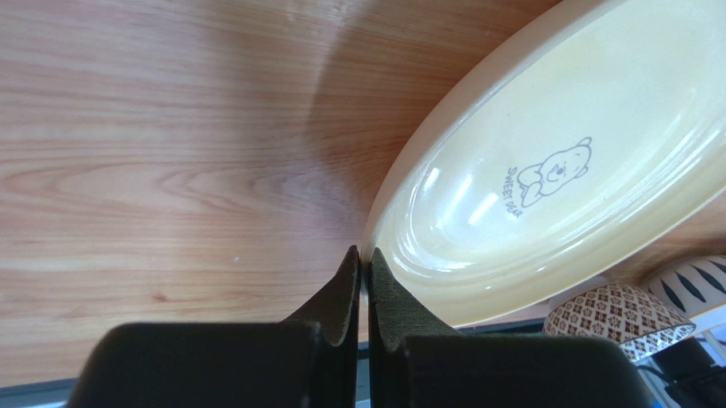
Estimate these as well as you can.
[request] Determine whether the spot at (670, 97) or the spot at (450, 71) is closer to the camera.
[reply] the spot at (450, 71)
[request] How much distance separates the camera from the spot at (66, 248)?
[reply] 143 mm
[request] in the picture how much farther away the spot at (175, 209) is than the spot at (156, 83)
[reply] 37 mm
